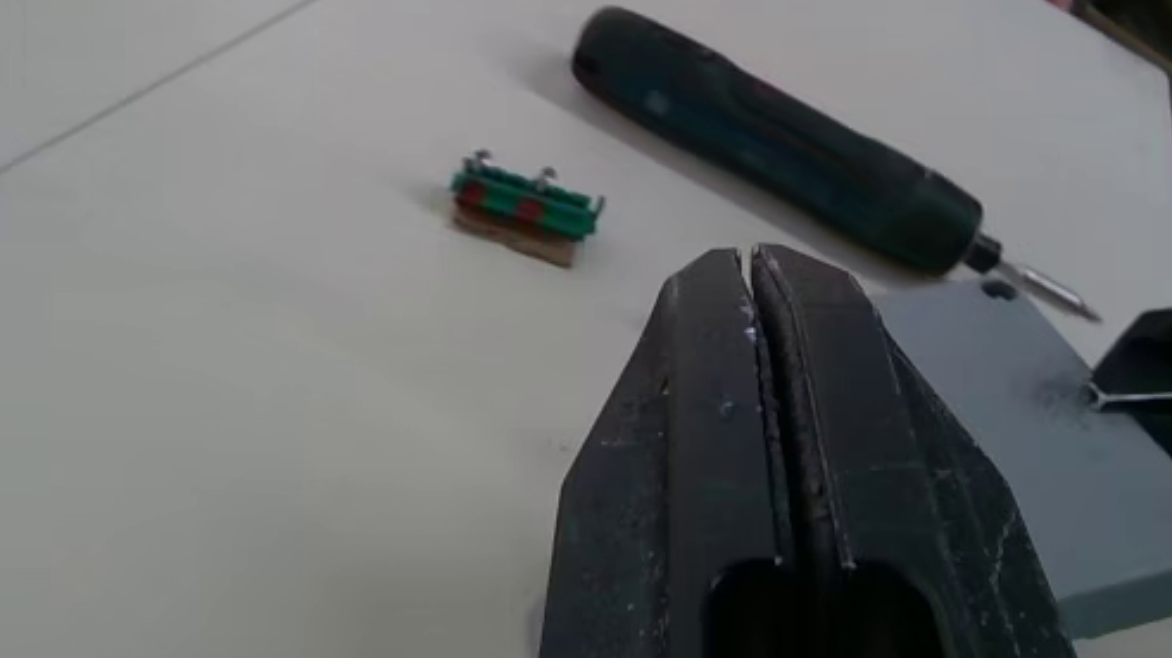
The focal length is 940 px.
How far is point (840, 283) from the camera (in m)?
0.08
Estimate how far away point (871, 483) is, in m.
0.06
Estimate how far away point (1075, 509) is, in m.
0.15
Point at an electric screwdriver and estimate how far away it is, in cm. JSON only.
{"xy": [780, 141], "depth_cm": 35.3}
